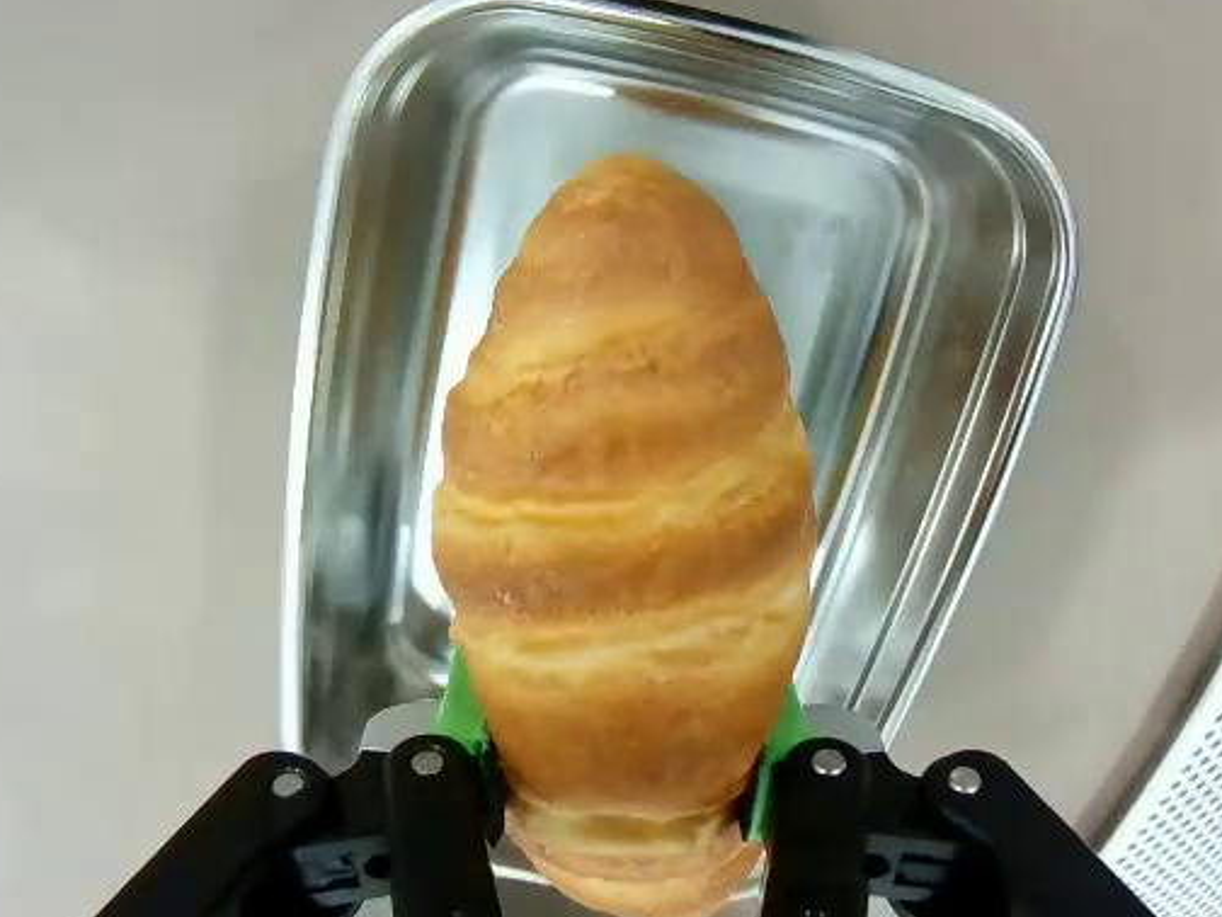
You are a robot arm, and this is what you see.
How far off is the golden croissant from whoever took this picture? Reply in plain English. The golden croissant sits about 10.2 centimetres away.
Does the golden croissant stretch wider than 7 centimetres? no
